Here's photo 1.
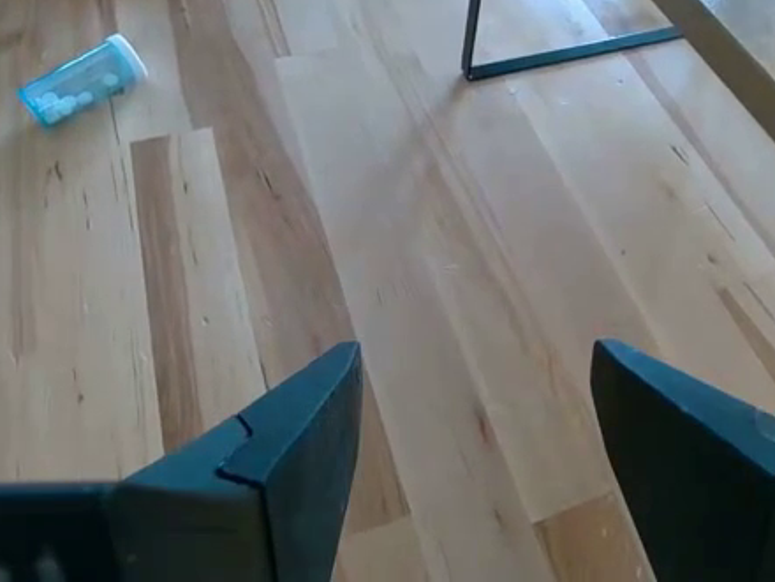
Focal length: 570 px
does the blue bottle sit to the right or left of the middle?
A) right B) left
B) left
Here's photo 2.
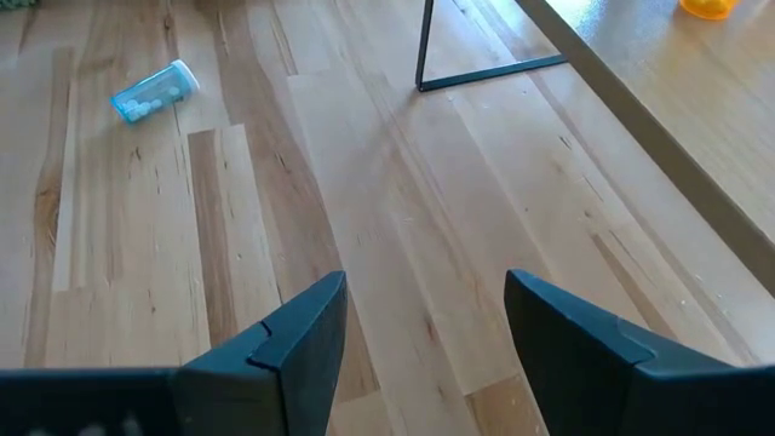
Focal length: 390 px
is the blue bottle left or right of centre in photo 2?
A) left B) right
A) left
